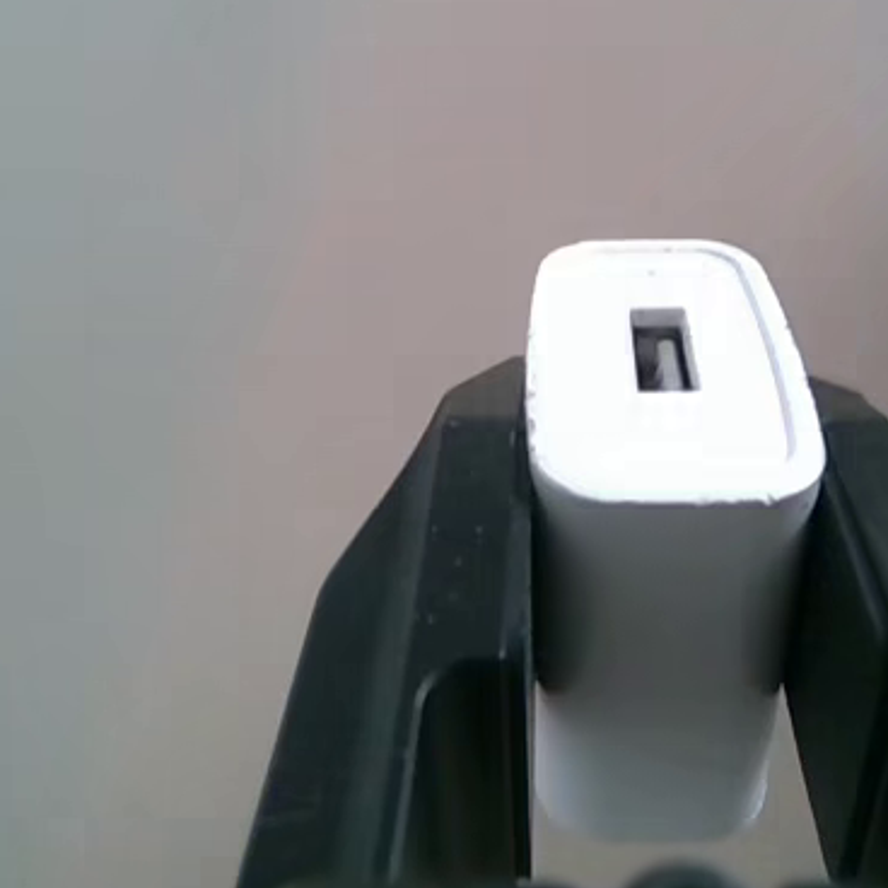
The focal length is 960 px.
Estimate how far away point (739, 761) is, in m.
0.08
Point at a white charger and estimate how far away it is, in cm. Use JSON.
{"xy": [667, 507], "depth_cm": 6.8}
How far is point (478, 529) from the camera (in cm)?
6.8
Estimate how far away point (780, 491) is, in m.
0.07
